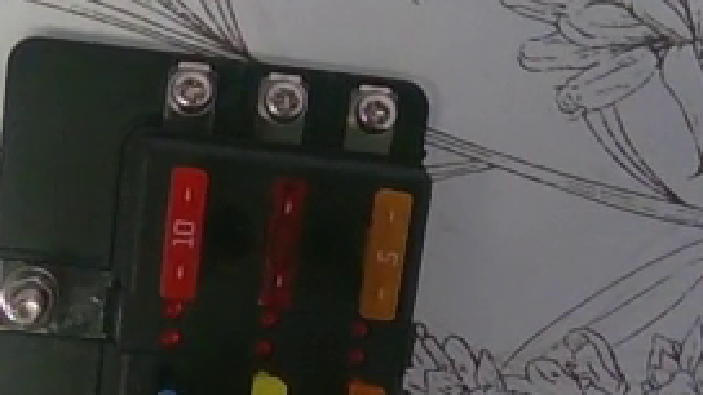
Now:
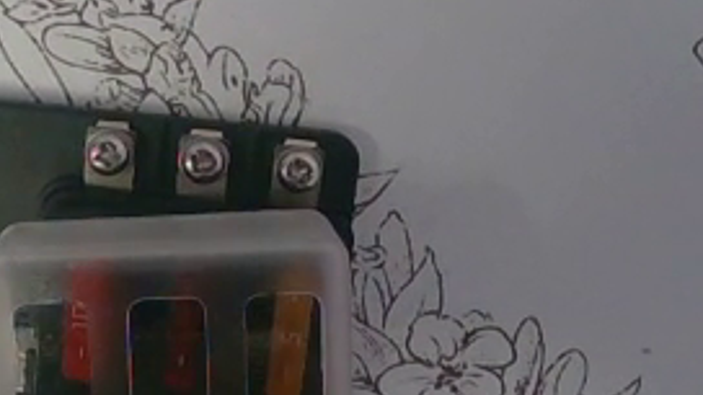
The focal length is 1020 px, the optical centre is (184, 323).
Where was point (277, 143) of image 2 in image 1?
moved
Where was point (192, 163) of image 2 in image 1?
moved
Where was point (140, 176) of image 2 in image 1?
moved
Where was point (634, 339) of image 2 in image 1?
out of view
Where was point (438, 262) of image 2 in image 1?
out of view
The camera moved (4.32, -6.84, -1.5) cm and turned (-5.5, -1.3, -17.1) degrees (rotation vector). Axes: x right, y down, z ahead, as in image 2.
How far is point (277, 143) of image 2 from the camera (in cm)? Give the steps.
Match in image 1: it moved, so can't triangulate
Estimated depth ≈ 16.4 cm
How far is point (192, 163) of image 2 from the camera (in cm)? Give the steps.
Match in image 1: it moved, so can't triangulate
Estimated depth ≈ 16.1 cm
